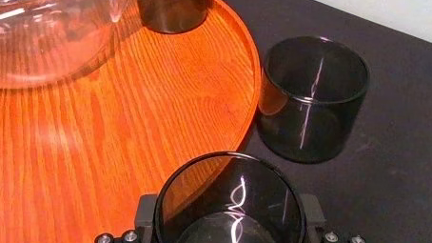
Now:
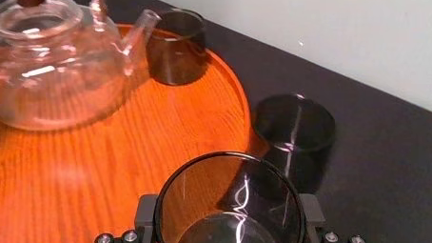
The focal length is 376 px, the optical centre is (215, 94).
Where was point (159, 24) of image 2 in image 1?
out of view
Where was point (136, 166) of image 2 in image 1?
[127, 127]
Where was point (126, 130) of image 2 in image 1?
[115, 85]
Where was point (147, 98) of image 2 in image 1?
[140, 49]
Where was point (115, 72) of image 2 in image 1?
[101, 20]
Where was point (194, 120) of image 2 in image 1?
[195, 73]
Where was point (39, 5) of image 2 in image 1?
out of view
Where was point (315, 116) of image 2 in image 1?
[341, 63]
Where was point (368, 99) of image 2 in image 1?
[396, 45]
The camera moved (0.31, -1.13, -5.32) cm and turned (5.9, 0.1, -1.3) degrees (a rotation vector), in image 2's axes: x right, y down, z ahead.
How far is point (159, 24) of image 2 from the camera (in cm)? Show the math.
Match in image 1: out of view, so can't triangulate
Depth ≈ 42.5 cm
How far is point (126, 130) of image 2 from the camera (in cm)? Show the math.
Match in image 1: (115, 85)
Lens distortion: small
Without the rotation = (115, 85) rotated by (-5.9, -0.1, 1.3) degrees = (114, 121)
Disparity in x = 114 − 126 = -12 px
Pixels from centre = 114 − 215 = -101 px
Depth = (focal length × move right − pixels from centre × move ahead) / disparity = (376 × 0.31 − (-101) × (-5.32)) / (-12) = (116.56 − 537.32) / (-12) = -420.76 / (-12) = 35.1 cm
